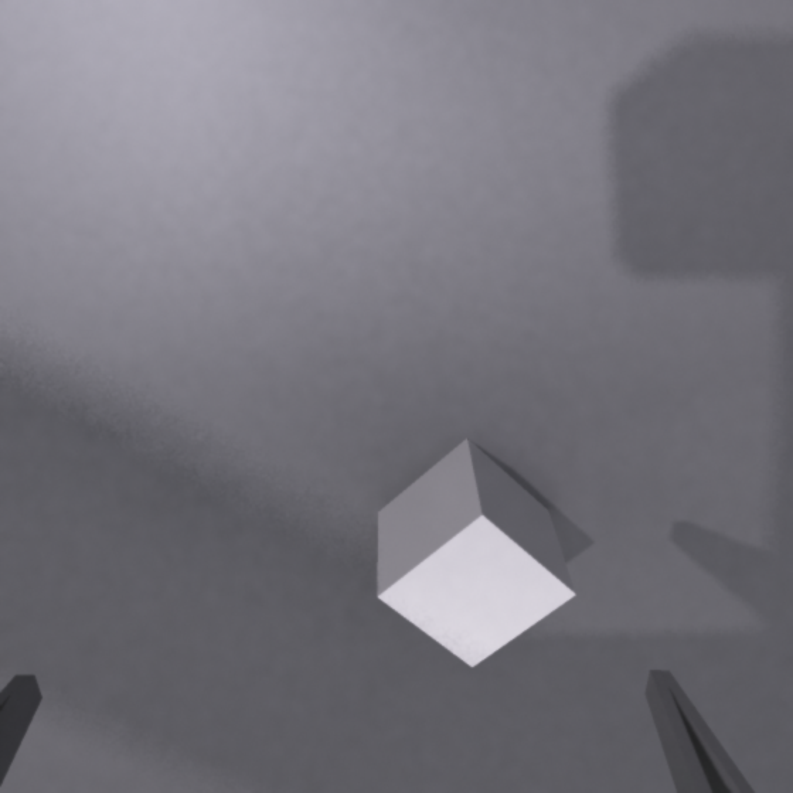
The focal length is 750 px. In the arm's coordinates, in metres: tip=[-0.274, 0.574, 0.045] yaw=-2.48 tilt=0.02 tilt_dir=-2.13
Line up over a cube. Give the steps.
Cube: pixel (470, 555)
Where the gripper would land: (354, 460)
Offset right in the image ≈ 0.023 m
Offset up in the image ≈ -0.005 m
Image right, in the arm's axes = (cos(yaw), sin(yaw)) = (cos(-2.48), sin(-2.48)) = (-0.789, -0.614)
Image up, in the arm's axes = (-sin(yaw), cos(yaw)) = (0.614, -0.789)
Move = offset right * image right + offset up * image up = 0.023 * (-0.789, -0.614) + (-0.005) * (0.614, -0.789) = (-0.021, -0.010) m
Goal = tip + move = (-0.274, 0.574) + (-0.021, -0.010) = (-0.295, 0.564) m
Distance to move = sqrt((-0.021)^2 + (-0.010)^2) = 0.023 m
Lined up before the move (within 0.02 m)? 0.023 >= 0.02, so no
